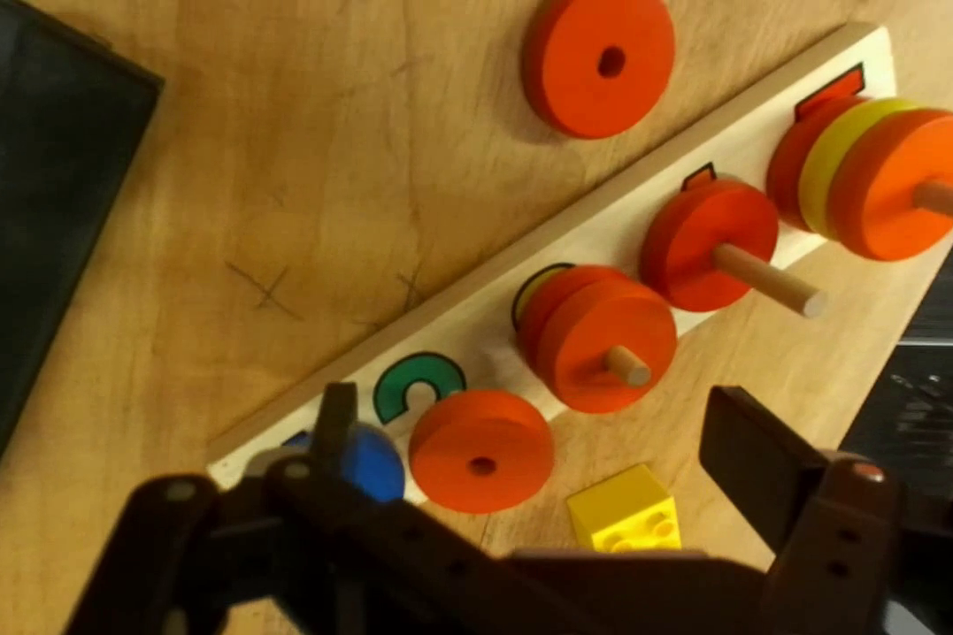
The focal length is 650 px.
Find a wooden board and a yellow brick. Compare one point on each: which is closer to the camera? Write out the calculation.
Wooden board: pixel (497, 329), depth: about 17.8 cm
Yellow brick: pixel (621, 508), depth: about 22.3 cm
Depths: 17.8 < 22.3
Closer to the camera: wooden board
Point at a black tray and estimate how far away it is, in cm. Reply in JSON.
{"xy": [1, 292], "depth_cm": 13.8}
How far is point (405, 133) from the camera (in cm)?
15.9
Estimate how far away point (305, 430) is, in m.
0.18
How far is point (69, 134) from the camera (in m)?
0.13
